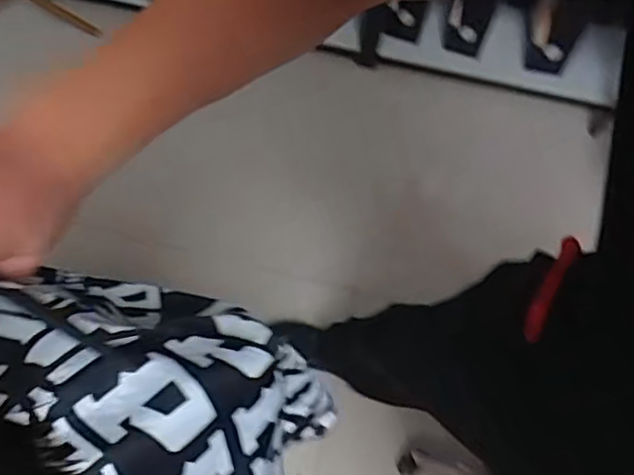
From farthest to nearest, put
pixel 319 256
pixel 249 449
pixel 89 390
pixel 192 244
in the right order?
1. pixel 319 256
2. pixel 192 244
3. pixel 249 449
4. pixel 89 390

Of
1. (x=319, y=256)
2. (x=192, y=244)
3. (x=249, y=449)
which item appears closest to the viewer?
(x=249, y=449)

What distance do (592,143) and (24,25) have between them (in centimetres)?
143.7

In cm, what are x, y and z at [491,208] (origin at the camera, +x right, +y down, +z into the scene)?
(45.0, -7.6, 166.8)

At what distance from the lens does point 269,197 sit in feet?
4.885

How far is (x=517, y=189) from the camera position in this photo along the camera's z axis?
65.55 inches

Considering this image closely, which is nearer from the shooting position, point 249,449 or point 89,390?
point 89,390

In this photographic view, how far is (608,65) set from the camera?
158.9 centimetres

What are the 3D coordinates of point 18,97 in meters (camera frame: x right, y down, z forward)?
(-0.761, -0.359, 1.587)

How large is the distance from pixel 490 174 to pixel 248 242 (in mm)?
657

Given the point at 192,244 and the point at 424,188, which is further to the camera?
the point at 424,188

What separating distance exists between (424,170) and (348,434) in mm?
717

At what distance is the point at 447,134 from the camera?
160.6cm

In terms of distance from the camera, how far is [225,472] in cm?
42.8

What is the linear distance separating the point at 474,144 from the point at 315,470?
896mm

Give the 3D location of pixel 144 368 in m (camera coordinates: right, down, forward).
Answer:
(-0.112, 0.085, 0.409)

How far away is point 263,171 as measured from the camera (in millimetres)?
1461

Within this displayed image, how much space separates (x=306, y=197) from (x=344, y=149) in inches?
5.73

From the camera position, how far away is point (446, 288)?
5.337 ft

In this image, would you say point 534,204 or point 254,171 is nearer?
point 254,171

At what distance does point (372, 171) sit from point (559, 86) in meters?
0.505

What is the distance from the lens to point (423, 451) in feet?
3.826

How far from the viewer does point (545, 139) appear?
163.3 cm
